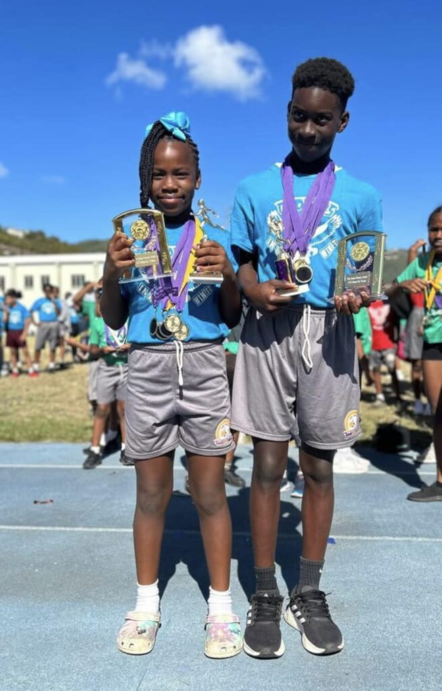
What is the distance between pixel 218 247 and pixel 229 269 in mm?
106

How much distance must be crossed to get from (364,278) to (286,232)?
1.16 feet

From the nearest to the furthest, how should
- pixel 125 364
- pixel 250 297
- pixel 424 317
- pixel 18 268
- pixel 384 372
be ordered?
pixel 250 297 < pixel 424 317 < pixel 125 364 < pixel 384 372 < pixel 18 268

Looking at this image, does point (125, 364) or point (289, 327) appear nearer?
point (289, 327)

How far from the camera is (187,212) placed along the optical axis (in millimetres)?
2418

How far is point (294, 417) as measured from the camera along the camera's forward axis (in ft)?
7.99

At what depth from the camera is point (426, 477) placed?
5.05 metres

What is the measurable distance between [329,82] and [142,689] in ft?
7.54

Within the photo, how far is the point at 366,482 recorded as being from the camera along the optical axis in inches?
193

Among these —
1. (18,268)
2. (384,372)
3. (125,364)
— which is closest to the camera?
(125,364)

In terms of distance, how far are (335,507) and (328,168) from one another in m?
2.69

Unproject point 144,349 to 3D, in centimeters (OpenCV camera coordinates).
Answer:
(-31, 1, 238)

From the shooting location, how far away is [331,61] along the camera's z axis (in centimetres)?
223

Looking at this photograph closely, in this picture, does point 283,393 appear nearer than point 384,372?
Yes

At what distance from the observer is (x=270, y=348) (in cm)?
237

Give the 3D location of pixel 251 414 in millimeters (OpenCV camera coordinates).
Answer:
(124, 283, 2404)

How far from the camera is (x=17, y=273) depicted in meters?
44.0

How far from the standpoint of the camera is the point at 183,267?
236 centimetres

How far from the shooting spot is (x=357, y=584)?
293 centimetres

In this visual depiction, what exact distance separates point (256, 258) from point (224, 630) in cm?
150

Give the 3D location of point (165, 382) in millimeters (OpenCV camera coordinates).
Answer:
(-222, 147, 2357)

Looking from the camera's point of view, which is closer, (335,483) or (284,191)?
(284,191)

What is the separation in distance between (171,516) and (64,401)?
21.2 ft
